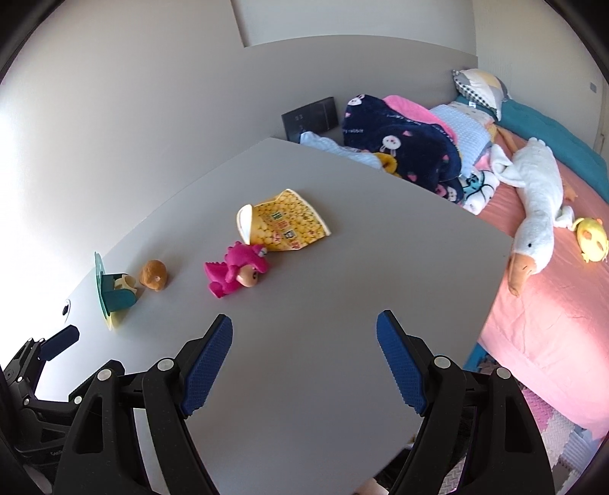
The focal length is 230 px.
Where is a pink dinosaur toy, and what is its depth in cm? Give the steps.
Pixel: (244, 260)
Opposite edges: (230, 246), (243, 285)
Apparent size = √((243 − 230)² + (285 − 246)²) = 41 px
True size ≈ 4.0 cm
Distance from the camera = focal length × true size / apparent size = 230 × 4.0 / 41 = 22.4 cm
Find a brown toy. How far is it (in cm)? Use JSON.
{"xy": [153, 275], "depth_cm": 23.3}
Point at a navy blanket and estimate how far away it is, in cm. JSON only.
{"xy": [428, 158], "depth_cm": 39.1}
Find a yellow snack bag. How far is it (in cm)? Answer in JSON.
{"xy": [284, 222], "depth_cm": 26.1}
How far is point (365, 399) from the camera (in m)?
0.15
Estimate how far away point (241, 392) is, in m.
0.17
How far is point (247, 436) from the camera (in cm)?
14.0
